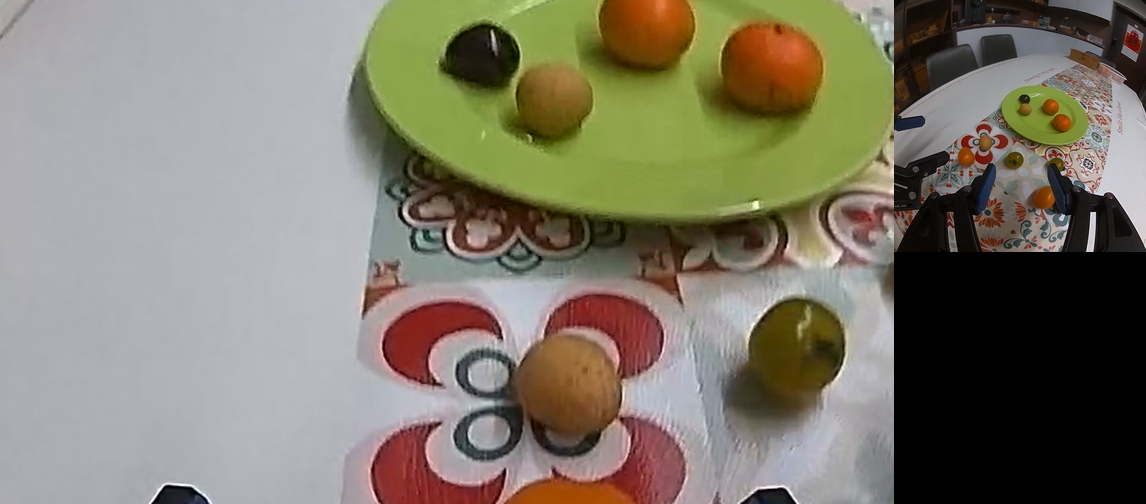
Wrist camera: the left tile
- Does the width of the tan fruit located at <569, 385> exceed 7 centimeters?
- No
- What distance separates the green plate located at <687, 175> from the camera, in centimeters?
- Its depth is about 25.4 centimeters.
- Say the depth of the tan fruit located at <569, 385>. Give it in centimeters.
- About 19.5 centimeters from the camera.
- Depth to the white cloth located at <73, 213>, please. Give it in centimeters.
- Approximately 28.5 centimeters.
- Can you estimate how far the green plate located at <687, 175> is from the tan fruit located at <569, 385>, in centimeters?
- Straight line: 9.7 centimeters.
